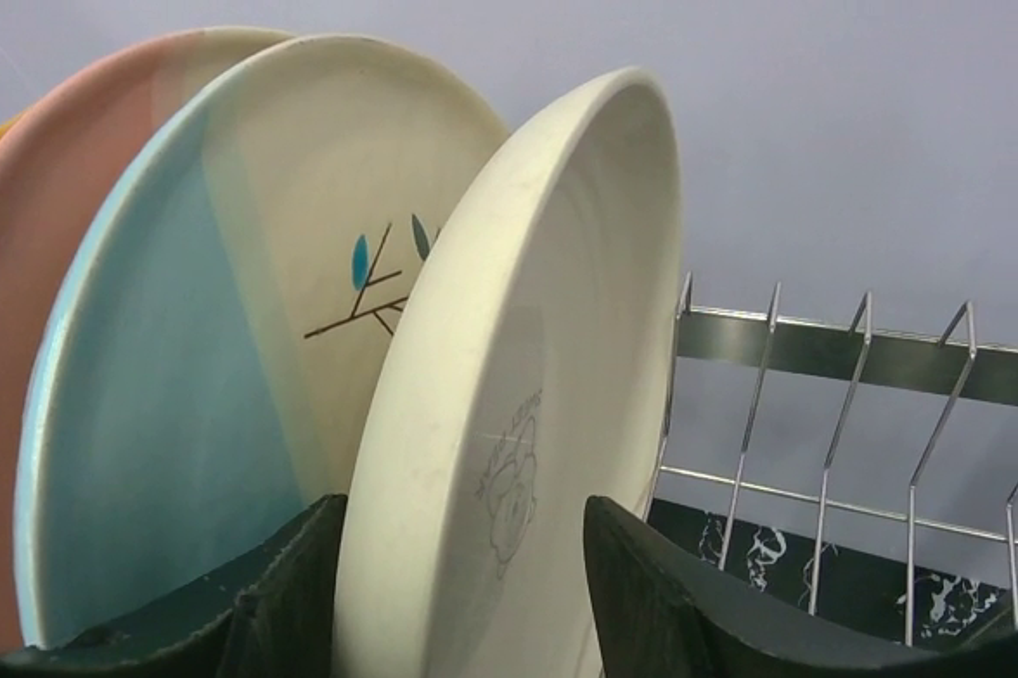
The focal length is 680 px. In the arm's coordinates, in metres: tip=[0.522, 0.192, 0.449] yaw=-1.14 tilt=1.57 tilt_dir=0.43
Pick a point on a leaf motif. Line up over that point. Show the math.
Leaf motif: at (359, 263)
Spot straight below the gripper: (464, 510)
Gap right in the picture ≈ -0.018 m
Gap up in the picture ≈ 0.048 m
Picture right, in the arm's axes = (cos(yaw), sin(yaw)) = (cos(-1.14), sin(-1.14)) = (0.418, -0.909)
Picture up, in the arm's axes = (-sin(yaw), cos(yaw)) = (0.909, 0.418)
Move = gap right × picture right + gap up × picture up = -0.018 × (0.418, -0.909) + 0.048 × (0.909, 0.418) = (0.036, 0.036) m
Goal = tip + move = (0.522, 0.192) + (0.036, 0.036) = (0.558, 0.228) m
Length of the move = √(0.036² + 0.036²) = 0.051 m
Lined up to begin with (within 0.02 m)? 0.051 ≥ 0.02, so no
